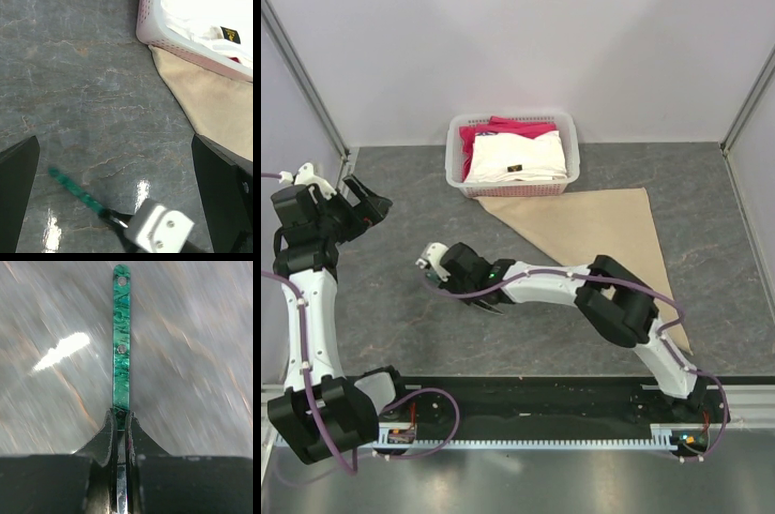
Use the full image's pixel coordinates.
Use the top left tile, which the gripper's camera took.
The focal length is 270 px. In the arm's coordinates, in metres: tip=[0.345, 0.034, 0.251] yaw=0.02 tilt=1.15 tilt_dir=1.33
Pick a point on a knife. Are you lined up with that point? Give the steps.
Knife: at (73, 190)
Going straight down, the gripper lands at: (26, 155)
Offset right in the image ≈ 0.068 m
Offset up in the image ≈ -0.048 m
Image right, in the arm's axes = (cos(yaw), sin(yaw)) = (cos(0.02), sin(0.02)) = (1.000, 0.020)
Image up, in the arm's axes = (-sin(yaw), cos(yaw)) = (-0.020, 1.000)
Move = offset right · image right + offset up · image up = 0.068 · (1.000, 0.020) + (-0.048) · (-0.020, 1.000) = (0.069, -0.047) m
Goal = tip + move = (0.345, 0.034) + (0.069, -0.047) = (0.414, -0.013) m
Distance to move = √(0.069² + (-0.047)²) = 0.083 m
Lined up (within 0.02 m)? 0.083 ≥ 0.02, so no
